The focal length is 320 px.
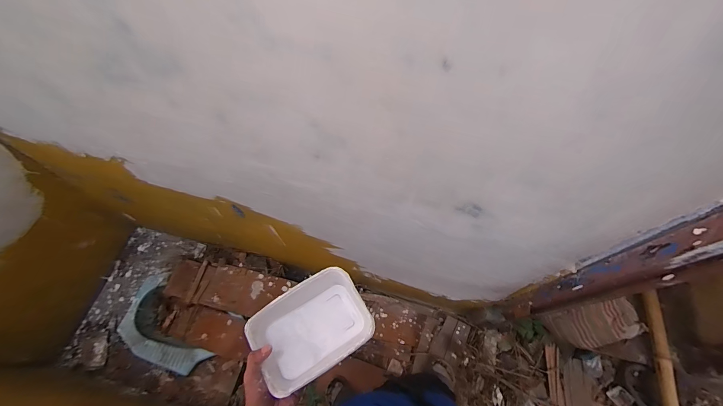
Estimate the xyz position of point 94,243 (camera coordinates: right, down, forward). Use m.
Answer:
(-1.089, 0.167, 1.295)

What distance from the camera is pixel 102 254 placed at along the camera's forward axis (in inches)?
53.68

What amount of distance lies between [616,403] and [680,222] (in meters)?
1.368

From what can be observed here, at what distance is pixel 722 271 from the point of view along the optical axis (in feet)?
4.418

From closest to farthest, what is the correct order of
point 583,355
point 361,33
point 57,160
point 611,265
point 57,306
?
point 361,33 → point 611,265 → point 57,160 → point 57,306 → point 583,355

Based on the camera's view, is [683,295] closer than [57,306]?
No

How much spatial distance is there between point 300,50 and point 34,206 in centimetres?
120.5

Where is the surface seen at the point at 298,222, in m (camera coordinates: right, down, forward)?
(-0.189, 0.059, 0.948)

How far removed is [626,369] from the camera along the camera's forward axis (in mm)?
1421

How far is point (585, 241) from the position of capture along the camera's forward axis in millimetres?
643

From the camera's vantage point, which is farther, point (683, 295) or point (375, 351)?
point (683, 295)

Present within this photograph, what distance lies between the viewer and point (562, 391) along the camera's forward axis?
137.3 centimetres

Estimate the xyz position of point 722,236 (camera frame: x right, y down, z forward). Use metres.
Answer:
(0.490, 0.045, 0.432)

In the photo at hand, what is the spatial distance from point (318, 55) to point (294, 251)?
3.134 feet

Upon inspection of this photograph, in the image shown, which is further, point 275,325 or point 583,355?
point 583,355

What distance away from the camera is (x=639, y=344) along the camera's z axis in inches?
56.37

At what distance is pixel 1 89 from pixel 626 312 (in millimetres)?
2033

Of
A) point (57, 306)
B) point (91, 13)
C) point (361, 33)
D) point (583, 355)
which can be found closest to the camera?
point (361, 33)

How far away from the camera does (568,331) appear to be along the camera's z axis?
1261 millimetres

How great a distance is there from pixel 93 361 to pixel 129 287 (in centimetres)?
30.2

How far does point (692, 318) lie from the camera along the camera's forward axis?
1463 millimetres

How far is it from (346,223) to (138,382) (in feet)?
3.775

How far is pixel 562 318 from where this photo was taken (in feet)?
4.103
